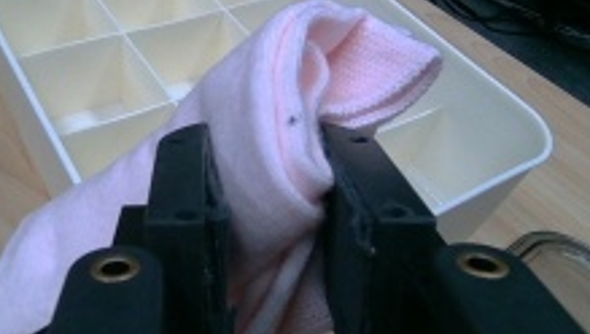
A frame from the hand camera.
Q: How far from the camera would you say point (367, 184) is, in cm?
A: 8.3 centimeters
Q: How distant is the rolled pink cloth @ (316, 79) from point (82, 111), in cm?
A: 24.9 centimeters
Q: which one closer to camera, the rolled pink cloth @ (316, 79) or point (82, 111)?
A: The rolled pink cloth @ (316, 79)
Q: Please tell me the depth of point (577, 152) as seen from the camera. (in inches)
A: 15.5 inches
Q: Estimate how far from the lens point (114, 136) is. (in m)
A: 0.263 meters
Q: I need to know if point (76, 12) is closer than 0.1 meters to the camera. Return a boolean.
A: False
